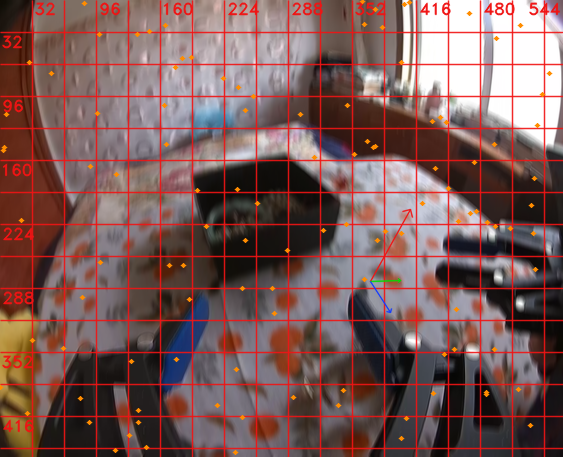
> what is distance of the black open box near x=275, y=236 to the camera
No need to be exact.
198 millimeters, roughly.
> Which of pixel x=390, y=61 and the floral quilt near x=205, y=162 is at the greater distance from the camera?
It's pixel x=390, y=61.
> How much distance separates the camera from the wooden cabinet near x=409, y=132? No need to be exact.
1199 millimeters or so.
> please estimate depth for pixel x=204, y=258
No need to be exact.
Roughly 234 millimeters.
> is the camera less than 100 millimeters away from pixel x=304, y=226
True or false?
false
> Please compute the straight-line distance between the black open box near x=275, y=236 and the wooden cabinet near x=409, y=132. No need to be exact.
That's roughly 1438 millimeters.
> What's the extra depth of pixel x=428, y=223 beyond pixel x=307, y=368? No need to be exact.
Roughly 126 millimeters.
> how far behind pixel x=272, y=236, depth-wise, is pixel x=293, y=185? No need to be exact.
The gap is 92 millimeters.
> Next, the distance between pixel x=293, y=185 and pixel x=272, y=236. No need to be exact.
The distance is about 113 millimeters.
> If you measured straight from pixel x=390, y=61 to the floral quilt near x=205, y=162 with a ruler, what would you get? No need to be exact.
Around 1751 millimeters, point to point.
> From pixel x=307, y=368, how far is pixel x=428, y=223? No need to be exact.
approx 254 millimeters
